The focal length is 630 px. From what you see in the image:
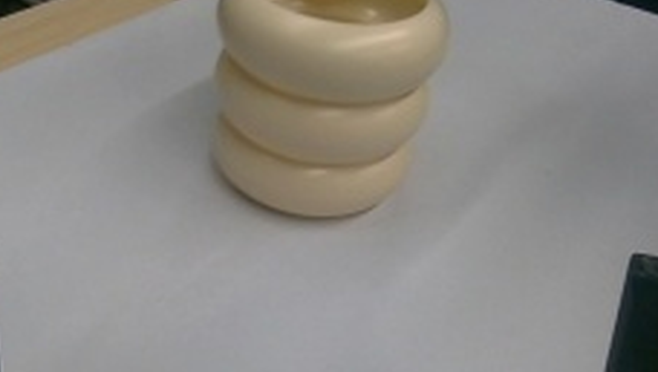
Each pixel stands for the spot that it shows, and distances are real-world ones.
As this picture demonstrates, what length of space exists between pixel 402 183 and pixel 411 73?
9.1 cm

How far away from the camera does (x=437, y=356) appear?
0.264 m

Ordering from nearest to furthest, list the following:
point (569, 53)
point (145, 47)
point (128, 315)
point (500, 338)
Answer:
point (128, 315) < point (500, 338) < point (145, 47) < point (569, 53)

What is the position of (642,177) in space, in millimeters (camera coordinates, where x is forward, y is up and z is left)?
(395, 4, -181)

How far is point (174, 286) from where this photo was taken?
0.868 ft

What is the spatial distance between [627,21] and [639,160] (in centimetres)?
21.2

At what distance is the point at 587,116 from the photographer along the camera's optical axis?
17.23 inches

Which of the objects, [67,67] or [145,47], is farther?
[145,47]

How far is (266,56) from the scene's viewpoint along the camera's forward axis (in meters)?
0.259

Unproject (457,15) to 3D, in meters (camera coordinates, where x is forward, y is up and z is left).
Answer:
(0.527, 0.134, -0.099)

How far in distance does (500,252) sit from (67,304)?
8.13 inches

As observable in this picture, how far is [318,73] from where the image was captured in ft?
0.845

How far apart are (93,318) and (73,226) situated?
0.056 m

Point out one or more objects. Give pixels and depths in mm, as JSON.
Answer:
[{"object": "holder", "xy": [330, 82], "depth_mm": 260}]

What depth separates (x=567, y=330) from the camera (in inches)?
11.38

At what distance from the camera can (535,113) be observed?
0.429 m

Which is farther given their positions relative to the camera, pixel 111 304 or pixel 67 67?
pixel 67 67

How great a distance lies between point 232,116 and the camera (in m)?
0.287
